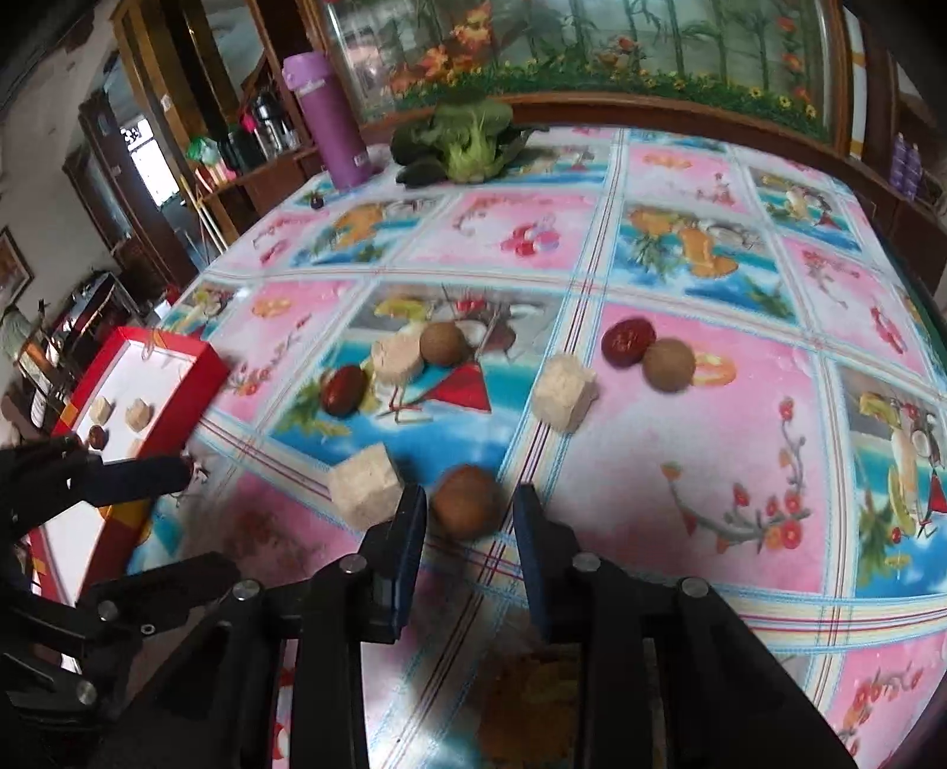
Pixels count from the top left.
* **est. distance the leafy green vegetable @ (468,145) to the purple bottle @ (332,119):** 21.9 cm
* **distance from camera to the pale round chunk:** 16.7 cm
* **the purple bottle observed depth:** 34.1 cm
* **the brown round fruit width:** 2.5 cm
* **distance from camera to the red date:** 16.5 cm
* **distant one of the counter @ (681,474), the red tray:** the red tray
